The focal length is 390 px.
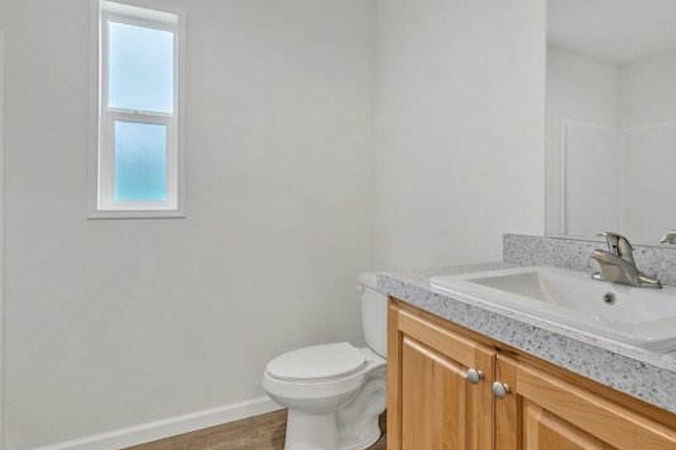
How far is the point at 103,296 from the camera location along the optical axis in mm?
1882

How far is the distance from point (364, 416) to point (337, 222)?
1.05 metres

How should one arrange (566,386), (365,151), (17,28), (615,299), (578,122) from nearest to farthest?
(566,386) < (615,299) < (578,122) < (17,28) < (365,151)

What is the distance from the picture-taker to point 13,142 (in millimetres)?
1716

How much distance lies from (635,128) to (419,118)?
1.04 metres

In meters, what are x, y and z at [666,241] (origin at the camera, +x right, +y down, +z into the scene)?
(0.91, 0.05, 1.03)

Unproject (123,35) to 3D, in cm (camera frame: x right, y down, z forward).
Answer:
(-108, -96, 197)

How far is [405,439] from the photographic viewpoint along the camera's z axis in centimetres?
109

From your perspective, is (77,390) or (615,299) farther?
(77,390)

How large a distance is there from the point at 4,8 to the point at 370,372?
2.26 metres

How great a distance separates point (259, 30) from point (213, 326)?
1612 mm

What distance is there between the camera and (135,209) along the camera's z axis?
195 centimetres

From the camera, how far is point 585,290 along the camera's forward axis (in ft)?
3.31

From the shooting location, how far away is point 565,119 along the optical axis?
50.5 inches

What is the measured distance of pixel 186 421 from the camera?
2.02m

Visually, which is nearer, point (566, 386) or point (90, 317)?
point (566, 386)

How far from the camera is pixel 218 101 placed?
2.04 meters

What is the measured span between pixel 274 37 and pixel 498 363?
79.5 inches

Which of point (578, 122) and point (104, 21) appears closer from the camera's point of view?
point (578, 122)

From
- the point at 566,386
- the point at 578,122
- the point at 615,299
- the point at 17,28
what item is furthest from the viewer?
the point at 17,28

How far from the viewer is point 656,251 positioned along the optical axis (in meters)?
0.99

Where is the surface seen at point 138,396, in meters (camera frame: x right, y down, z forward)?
(-0.96, 0.83, 1.95)

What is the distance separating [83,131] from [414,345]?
174 centimetres
